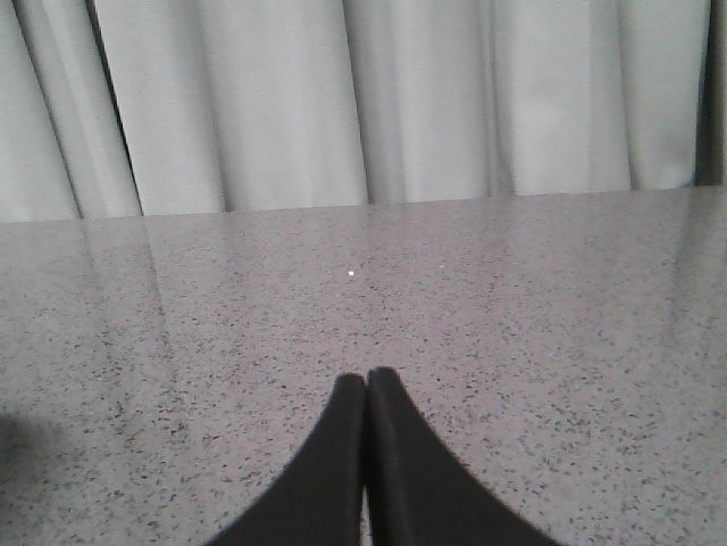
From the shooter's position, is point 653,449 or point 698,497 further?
point 653,449

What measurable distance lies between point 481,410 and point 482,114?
0.414 meters

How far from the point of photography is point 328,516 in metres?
0.066

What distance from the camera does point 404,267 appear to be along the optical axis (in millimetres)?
450

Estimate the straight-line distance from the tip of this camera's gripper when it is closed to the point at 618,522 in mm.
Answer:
143

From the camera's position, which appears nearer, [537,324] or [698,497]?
[698,497]

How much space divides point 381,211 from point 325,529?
552mm

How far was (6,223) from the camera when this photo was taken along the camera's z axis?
662 millimetres

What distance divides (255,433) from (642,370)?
0.202 metres

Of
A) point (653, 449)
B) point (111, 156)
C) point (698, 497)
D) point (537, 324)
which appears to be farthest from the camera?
point (111, 156)

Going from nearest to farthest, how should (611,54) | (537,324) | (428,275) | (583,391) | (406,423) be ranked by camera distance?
(406,423)
(583,391)
(537,324)
(428,275)
(611,54)

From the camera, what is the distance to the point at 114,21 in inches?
22.61

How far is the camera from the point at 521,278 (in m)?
0.418

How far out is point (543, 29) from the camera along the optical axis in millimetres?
571

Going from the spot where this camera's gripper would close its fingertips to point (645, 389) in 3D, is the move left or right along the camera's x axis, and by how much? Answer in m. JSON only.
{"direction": "right", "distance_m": 0.138}

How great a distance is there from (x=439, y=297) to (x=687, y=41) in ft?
1.352

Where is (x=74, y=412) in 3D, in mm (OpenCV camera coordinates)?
(-154, 79, 294)

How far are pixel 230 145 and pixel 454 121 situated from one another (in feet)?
0.840

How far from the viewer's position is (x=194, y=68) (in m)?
0.600

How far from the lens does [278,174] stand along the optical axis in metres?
0.641

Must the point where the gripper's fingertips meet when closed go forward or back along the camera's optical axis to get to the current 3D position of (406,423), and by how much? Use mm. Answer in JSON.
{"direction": "back", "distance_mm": 28}

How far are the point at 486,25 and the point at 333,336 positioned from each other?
402 mm

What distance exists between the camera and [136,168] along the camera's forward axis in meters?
0.631

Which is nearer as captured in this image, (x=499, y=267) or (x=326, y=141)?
(x=499, y=267)

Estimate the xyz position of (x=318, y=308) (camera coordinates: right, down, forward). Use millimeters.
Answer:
(-35, 33, 391)

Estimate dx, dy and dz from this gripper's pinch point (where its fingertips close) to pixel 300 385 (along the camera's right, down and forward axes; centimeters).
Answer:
(-3.7, 3.5, 18.5)

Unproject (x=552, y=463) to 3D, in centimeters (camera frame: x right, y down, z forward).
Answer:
(7.8, 8.5, 23.6)
